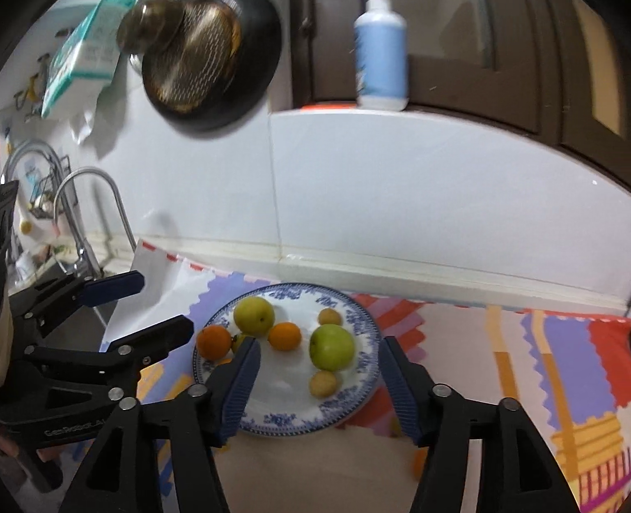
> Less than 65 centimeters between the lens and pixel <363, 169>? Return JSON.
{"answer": true}
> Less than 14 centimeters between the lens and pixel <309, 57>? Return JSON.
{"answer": false}
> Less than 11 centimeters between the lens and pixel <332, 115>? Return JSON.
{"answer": false}
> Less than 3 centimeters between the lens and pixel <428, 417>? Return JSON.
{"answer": false}
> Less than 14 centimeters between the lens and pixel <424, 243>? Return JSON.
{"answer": false}
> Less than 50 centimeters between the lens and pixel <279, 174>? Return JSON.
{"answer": true}
